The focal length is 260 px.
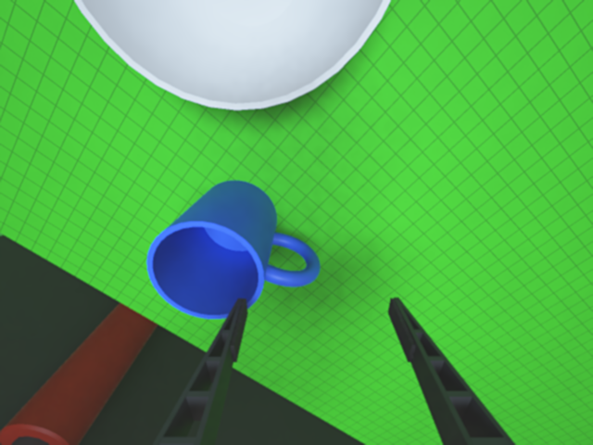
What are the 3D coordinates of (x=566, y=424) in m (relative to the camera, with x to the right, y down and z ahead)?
(0.338, 0.252, 0.328)

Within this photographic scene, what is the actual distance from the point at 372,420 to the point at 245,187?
33.9 centimetres

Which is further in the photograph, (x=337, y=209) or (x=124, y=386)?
(x=124, y=386)

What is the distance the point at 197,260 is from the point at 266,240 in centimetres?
6.5

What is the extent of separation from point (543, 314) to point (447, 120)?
8.79 inches

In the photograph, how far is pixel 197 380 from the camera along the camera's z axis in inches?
4.12

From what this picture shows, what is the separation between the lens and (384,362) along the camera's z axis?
0.956 feet

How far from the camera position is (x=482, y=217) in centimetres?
21.8

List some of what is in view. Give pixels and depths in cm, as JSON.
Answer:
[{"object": "mug", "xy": [218, 260], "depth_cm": 21.3}]

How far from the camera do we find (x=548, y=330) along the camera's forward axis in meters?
0.267

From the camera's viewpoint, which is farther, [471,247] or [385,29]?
[471,247]

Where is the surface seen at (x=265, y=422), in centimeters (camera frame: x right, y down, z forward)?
(-7.8, 50.1, 65.9)

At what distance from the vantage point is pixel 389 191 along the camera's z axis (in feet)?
0.693

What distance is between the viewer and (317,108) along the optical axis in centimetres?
18.8

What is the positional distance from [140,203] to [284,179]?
124 millimetres

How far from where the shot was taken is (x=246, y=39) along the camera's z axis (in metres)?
0.167

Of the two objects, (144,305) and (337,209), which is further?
(144,305)

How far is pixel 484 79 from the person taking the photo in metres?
0.178
